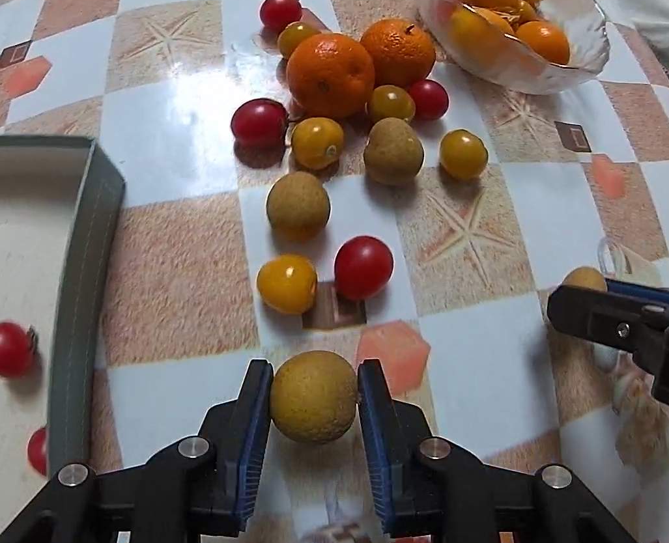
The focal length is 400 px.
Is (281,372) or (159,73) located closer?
(281,372)

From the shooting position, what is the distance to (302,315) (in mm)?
156

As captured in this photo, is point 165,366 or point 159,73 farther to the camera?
point 159,73

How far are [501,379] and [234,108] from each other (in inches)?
6.76

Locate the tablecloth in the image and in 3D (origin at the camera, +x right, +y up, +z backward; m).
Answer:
(182, 39), at (-0.080, 0.124, -0.178)

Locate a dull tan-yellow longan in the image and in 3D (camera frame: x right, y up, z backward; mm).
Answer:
(314, 397), at (-5, -34, -106)

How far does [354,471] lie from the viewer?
0.144 meters

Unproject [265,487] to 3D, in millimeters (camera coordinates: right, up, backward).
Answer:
(-26, -83, -137)

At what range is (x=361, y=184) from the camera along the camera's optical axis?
0.565 feet

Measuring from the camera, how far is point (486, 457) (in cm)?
15.2

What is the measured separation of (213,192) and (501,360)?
14.4 cm

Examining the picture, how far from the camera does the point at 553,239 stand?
0.597 ft

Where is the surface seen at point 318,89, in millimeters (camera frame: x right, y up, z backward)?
(-6, 74, -152)

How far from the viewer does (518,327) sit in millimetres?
168

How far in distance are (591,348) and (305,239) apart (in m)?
0.151

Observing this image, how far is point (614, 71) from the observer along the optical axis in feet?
0.740

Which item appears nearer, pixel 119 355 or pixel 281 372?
pixel 281 372

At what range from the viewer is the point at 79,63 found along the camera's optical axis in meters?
0.167

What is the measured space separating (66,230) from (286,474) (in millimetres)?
136
